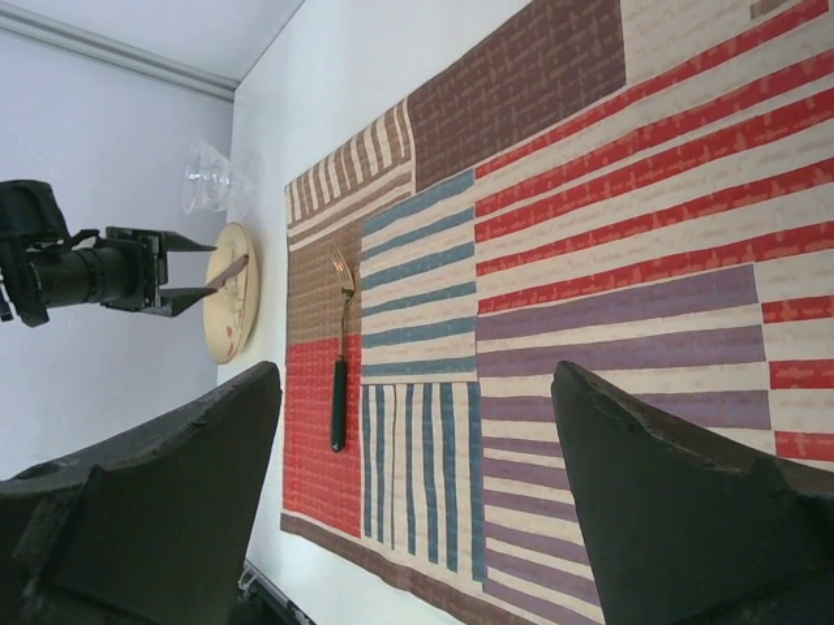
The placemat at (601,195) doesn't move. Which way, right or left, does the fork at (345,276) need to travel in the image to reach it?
right
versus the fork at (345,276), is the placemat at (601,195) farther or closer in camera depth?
closer
